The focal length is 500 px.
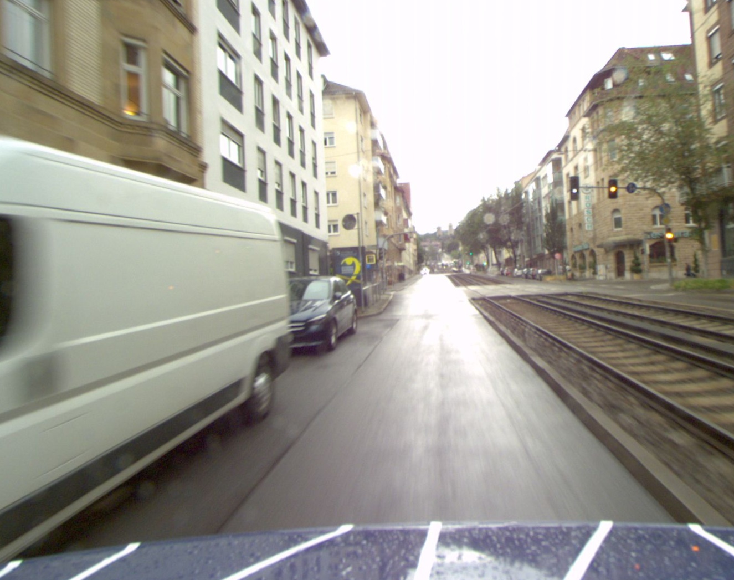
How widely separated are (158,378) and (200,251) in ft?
3.99

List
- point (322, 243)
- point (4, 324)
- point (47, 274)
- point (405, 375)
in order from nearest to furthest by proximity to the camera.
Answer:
1. point (4, 324)
2. point (47, 274)
3. point (405, 375)
4. point (322, 243)

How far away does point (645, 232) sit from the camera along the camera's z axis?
43.0 meters

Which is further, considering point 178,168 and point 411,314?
point 411,314

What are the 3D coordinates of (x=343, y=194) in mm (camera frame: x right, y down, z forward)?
(-1733, -8968, 47418)

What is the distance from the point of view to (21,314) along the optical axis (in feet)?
9.21

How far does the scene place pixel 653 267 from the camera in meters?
43.0

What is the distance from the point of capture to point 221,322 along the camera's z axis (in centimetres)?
487

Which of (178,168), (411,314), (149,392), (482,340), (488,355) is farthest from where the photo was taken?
(411,314)

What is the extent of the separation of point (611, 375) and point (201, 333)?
735 centimetres

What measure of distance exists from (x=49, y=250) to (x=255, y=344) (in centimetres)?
270

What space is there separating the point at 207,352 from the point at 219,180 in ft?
43.9

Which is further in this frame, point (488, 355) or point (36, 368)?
point (488, 355)

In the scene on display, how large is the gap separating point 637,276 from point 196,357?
1810 inches

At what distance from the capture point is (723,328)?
12153mm

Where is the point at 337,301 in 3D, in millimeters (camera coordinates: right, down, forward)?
(-559, 232, 11482)

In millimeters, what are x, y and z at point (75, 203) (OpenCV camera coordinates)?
(-1721, -534, 3325)

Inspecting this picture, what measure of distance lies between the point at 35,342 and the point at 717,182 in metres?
26.5

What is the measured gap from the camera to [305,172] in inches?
1072

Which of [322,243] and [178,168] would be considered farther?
[322,243]

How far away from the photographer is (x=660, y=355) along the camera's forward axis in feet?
31.3

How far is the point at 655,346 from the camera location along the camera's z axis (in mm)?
10207

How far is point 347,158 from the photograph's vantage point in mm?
47385
